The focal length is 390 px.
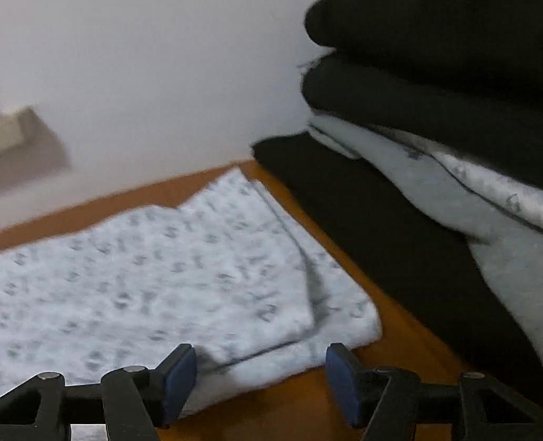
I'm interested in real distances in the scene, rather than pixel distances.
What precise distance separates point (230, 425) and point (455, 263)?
139 millimetres

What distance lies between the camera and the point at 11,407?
6.3cm

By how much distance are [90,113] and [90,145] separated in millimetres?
32

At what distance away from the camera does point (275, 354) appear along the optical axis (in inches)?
6.50

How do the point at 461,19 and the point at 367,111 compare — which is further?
the point at 367,111

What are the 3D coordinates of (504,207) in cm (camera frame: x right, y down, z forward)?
(13.1, -1.0, 19.5)

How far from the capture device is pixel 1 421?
0.058 m

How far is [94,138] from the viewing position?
35.2 cm

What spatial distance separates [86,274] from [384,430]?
217mm

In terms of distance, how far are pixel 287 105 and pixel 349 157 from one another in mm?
101

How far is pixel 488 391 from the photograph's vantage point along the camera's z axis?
7.8cm

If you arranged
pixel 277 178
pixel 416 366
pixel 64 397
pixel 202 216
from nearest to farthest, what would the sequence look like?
pixel 64 397
pixel 416 366
pixel 202 216
pixel 277 178

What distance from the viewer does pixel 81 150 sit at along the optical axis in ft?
1.154

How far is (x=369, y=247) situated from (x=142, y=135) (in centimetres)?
24.8

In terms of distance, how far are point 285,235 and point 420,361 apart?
11.0 cm

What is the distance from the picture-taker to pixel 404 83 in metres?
0.256

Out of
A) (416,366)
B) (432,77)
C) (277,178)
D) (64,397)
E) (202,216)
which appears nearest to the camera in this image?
(64,397)

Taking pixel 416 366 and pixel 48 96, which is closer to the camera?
pixel 416 366

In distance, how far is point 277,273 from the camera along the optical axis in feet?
0.692

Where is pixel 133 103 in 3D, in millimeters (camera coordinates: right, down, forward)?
(-130, -113, 350)

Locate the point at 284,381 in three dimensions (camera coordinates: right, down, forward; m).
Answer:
(0.006, 0.069, 0.160)

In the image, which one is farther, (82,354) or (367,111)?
(367,111)

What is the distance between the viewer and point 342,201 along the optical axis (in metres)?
0.279
